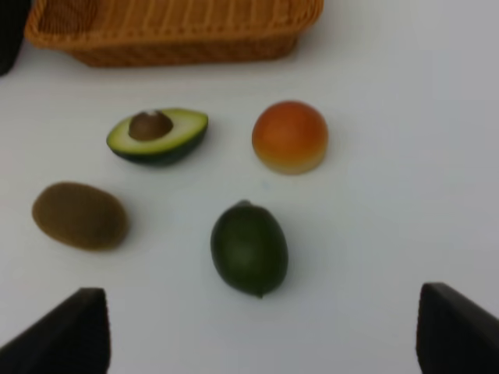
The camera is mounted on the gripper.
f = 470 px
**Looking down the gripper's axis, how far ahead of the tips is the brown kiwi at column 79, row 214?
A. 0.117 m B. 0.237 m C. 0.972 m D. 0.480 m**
B

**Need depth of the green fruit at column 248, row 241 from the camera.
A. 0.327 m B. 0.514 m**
A

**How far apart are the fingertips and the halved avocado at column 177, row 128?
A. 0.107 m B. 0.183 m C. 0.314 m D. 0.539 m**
C

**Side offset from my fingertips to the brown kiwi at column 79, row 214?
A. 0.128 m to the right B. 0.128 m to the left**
B

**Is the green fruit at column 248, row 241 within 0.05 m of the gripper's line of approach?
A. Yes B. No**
B

